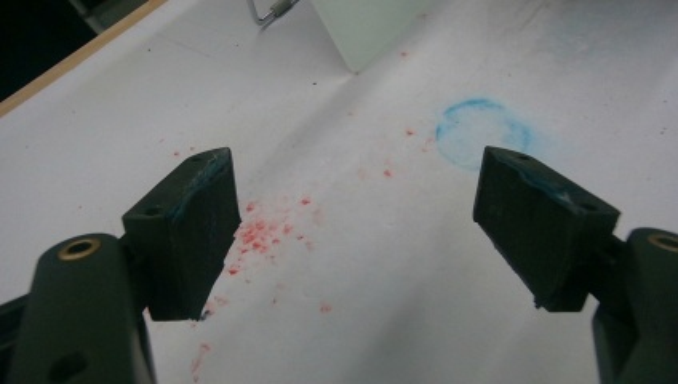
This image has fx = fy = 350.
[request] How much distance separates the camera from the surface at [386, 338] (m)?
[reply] 0.136 metres
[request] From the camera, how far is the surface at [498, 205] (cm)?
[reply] 10.2 centimetres
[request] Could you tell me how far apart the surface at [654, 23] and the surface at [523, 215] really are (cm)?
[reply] 18.8 centimetres
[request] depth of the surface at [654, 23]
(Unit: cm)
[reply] 19.0 centimetres
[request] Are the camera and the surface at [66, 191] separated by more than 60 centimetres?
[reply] no
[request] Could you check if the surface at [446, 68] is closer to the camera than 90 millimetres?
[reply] no
